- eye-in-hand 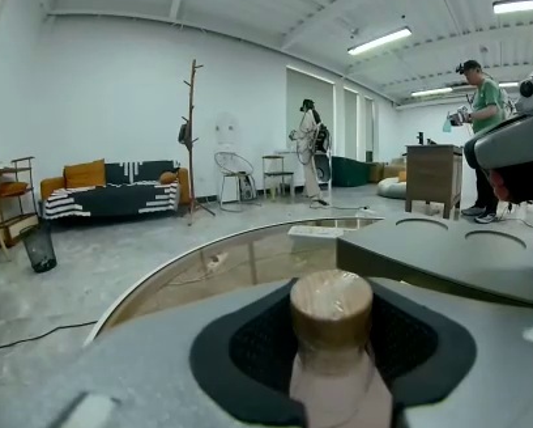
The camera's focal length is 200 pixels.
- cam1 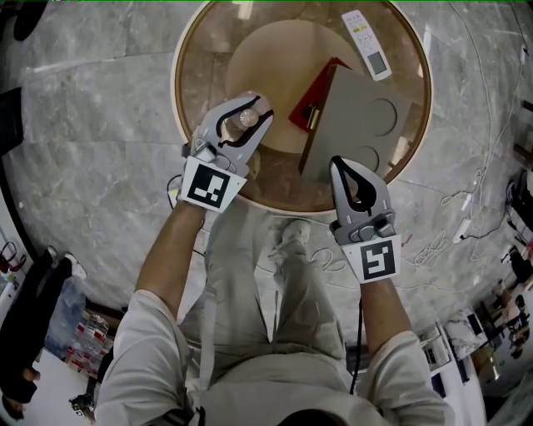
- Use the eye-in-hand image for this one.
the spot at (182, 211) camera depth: 8.6 ft
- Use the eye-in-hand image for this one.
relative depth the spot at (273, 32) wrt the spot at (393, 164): -4.7 ft
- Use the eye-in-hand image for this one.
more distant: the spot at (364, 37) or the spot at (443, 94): the spot at (443, 94)
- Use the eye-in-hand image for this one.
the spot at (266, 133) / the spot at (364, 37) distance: 8.4 ft
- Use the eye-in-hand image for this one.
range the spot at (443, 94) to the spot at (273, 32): 16.7 ft
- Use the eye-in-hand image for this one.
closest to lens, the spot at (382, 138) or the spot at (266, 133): the spot at (266, 133)
